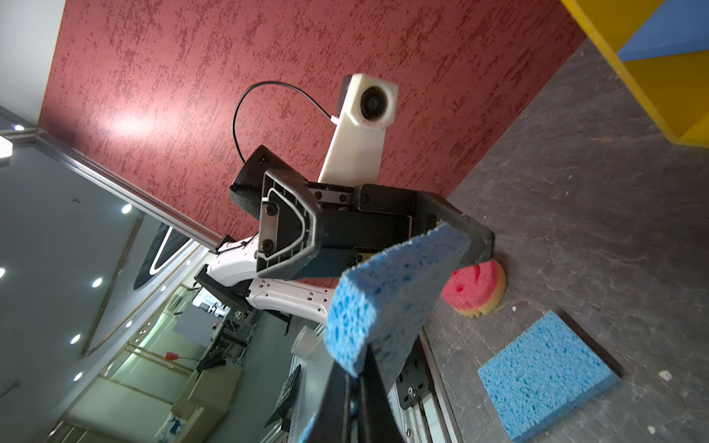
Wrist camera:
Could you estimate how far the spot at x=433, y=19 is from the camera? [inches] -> The camera is 21.8 inches from the spot at x=433, y=19.
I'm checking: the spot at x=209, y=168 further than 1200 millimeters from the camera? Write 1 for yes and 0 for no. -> 0
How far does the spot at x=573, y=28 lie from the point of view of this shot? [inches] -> Depth: 22.3 inches.
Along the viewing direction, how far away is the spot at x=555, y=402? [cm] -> Somewhere near 24.8 centimeters.
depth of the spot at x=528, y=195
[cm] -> That's 43.0 centimeters.
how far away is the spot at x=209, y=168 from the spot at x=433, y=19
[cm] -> It comes to 64.4 centimeters.
